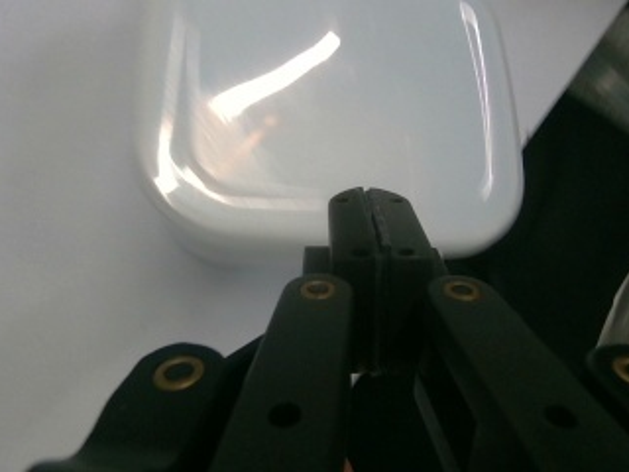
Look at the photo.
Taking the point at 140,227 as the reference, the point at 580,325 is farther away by 45 millimetres.
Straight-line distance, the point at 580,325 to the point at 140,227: 220 millimetres.
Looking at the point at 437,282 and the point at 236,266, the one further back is the point at 236,266.
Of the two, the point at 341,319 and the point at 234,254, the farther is the point at 234,254.
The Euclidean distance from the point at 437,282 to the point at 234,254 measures 107 millimetres.
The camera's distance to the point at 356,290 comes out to 83 millimetres.
